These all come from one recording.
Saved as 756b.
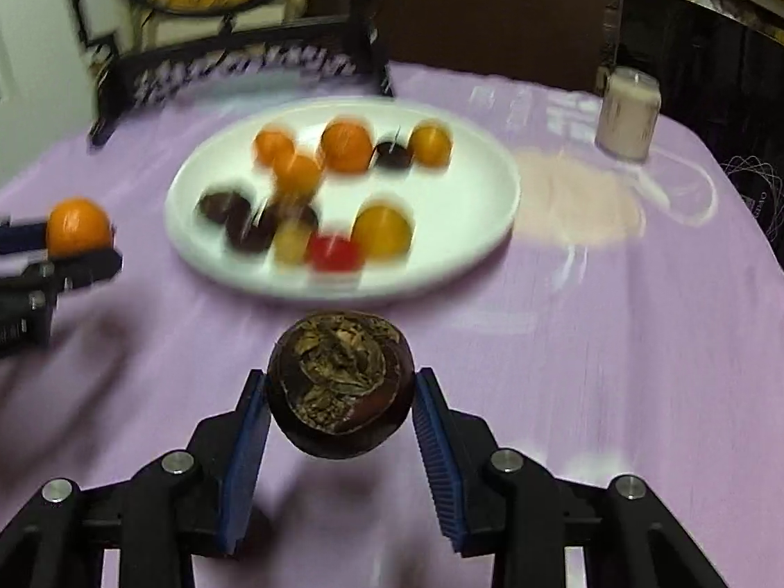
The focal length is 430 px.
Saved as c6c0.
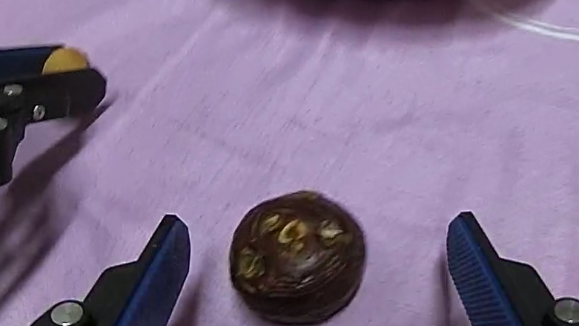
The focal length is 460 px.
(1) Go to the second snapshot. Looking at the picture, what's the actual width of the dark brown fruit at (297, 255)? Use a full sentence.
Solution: A grasp on the dark brown fruit at (297, 255) requires a jaw opening of about 3.9 cm.
